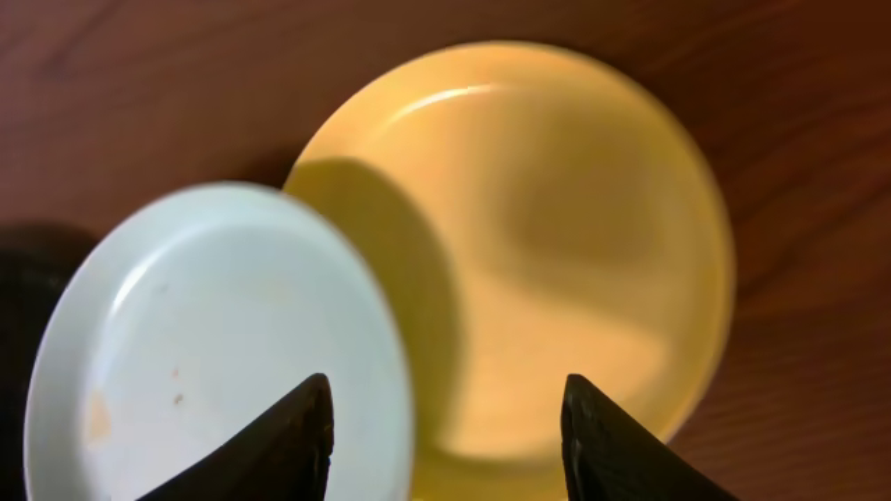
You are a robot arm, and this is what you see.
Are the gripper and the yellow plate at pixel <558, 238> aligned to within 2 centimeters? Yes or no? no
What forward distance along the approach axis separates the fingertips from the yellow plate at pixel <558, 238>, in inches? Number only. 4.2
